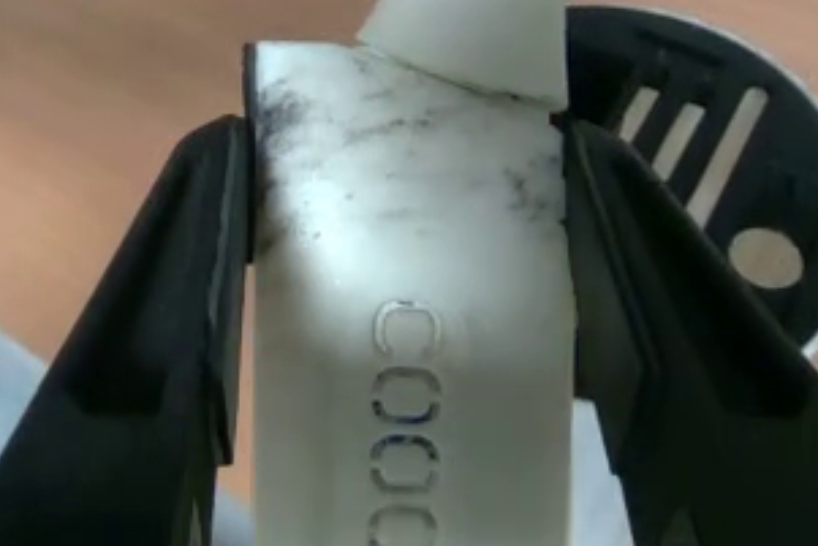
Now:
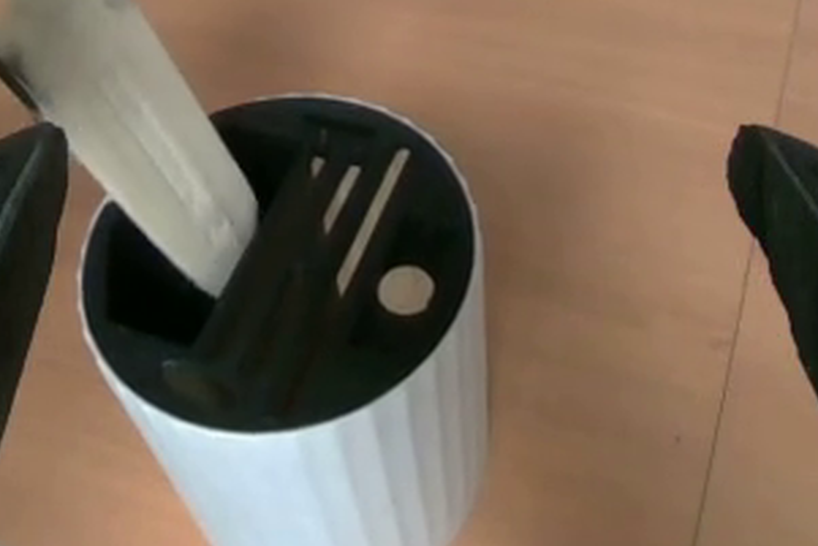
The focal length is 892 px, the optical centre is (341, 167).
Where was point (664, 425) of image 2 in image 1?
out of view
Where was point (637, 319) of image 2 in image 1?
out of view
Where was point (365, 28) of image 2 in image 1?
out of view
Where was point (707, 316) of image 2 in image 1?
out of view
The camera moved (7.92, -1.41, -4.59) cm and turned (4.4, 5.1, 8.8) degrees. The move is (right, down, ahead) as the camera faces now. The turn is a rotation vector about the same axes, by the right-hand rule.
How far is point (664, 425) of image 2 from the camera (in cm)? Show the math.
Same point in image 1: out of view, so can't triangulate
Estimated depth: about 44.5 cm
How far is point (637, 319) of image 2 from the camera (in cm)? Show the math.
Same point in image 1: out of view, so can't triangulate
Estimated depth: about 48.2 cm
